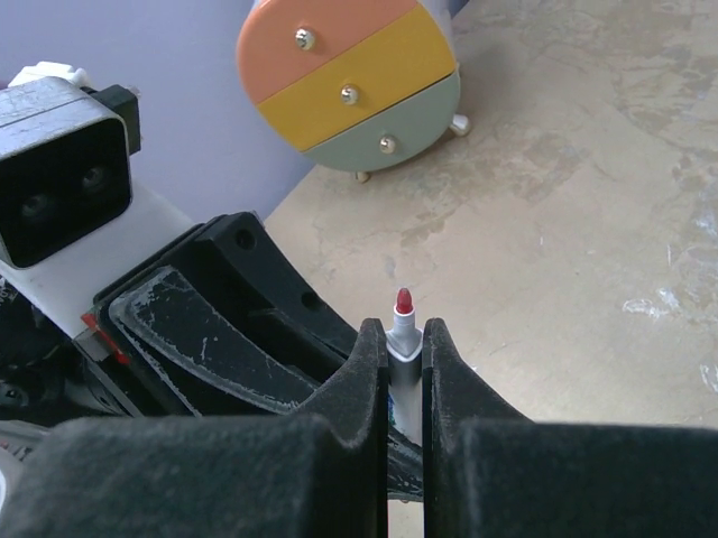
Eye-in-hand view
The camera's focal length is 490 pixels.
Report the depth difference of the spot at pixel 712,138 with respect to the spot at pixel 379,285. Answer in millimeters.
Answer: -162mm.
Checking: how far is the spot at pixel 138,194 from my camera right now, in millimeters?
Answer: 178mm.
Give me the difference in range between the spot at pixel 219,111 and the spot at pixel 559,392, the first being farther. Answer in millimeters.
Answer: 345mm.
